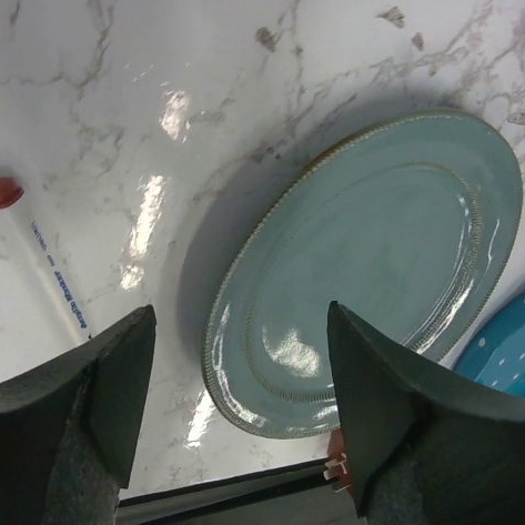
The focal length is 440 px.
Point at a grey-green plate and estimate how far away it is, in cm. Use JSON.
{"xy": [371, 271], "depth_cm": 26.9}
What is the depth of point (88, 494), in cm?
8.5
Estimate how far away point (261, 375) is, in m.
0.258
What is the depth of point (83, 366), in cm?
9.2
